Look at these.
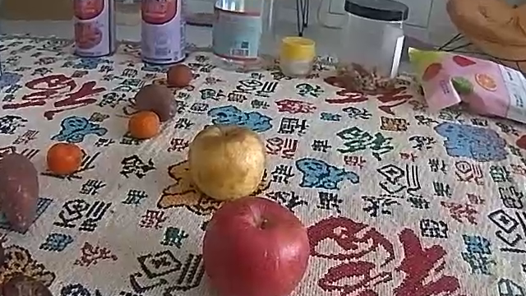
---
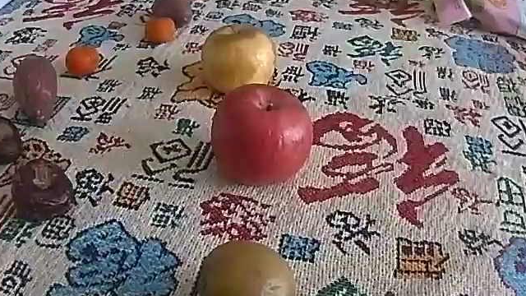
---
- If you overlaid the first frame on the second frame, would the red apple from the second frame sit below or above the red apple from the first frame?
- Above
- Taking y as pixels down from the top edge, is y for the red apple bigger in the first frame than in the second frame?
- Yes
